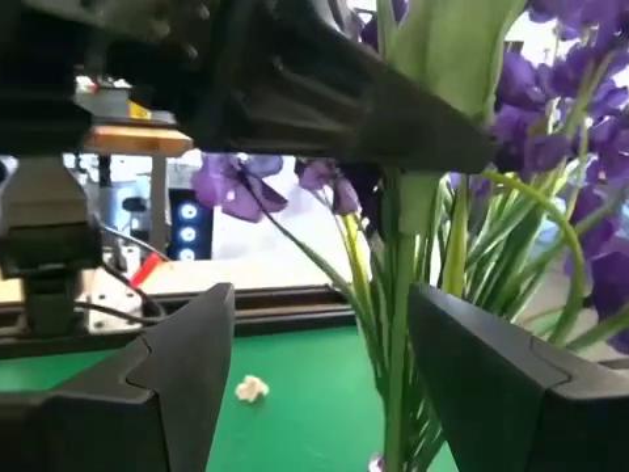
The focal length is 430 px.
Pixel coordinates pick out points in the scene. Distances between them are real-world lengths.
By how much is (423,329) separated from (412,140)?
5.4 centimetres

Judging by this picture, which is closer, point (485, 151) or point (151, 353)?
point (151, 353)

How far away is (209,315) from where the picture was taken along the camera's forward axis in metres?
0.083

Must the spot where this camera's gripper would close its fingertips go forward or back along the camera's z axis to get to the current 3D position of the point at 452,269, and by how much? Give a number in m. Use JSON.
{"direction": "forward", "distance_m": 0.039}

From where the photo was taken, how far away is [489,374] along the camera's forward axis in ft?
0.251

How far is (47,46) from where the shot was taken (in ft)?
0.247

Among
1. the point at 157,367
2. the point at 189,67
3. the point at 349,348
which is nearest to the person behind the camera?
the point at 157,367

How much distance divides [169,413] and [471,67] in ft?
0.387

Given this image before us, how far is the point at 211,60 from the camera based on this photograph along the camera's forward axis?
111 millimetres

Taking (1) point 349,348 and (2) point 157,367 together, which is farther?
(1) point 349,348

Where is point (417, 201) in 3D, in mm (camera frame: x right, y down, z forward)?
(32, -11, 137)

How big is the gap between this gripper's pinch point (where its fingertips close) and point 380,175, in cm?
5.1

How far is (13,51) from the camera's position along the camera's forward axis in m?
0.069

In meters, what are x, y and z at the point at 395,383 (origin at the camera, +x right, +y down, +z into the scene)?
(0.028, 0.052, 0.152)

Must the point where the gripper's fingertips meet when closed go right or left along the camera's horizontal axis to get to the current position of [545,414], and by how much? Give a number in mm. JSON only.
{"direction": "right", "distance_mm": 29}

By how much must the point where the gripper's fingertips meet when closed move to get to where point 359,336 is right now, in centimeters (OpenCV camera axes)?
(4.8, 10.1, 40.1)

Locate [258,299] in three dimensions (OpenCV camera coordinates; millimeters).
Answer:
(-69, 78, 522)

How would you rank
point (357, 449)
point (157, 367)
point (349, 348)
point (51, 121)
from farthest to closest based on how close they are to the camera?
point (349, 348)
point (357, 449)
point (51, 121)
point (157, 367)

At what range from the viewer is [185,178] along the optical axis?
200.1cm

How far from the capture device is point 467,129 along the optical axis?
125 mm

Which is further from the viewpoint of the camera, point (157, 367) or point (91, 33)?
point (91, 33)

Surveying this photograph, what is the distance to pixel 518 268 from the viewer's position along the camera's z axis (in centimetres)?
15.7

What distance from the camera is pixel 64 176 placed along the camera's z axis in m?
0.370

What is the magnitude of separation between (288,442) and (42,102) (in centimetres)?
34.6

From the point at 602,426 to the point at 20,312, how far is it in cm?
50.3

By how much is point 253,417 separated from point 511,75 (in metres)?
0.339

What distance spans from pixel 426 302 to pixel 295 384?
0.351 meters
